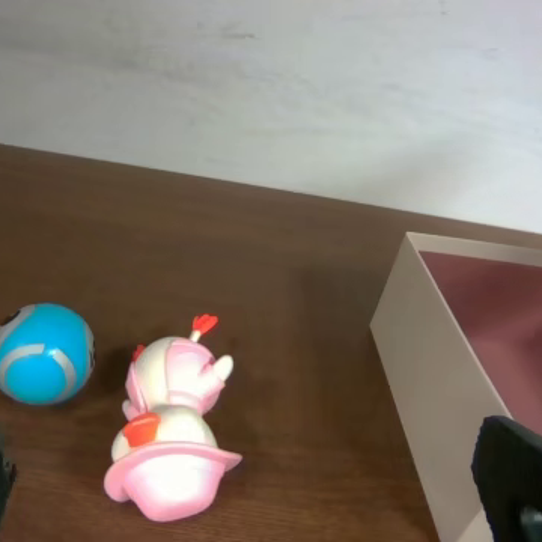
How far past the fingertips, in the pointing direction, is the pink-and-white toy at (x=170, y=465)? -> 9.4 cm
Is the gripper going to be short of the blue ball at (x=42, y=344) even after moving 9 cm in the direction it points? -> yep
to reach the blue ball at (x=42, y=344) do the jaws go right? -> nope
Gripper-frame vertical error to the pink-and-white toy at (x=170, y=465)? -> down: 10.9 cm
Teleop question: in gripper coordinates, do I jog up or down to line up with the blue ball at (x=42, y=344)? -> down
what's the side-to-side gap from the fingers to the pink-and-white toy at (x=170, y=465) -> left: 3.5 cm
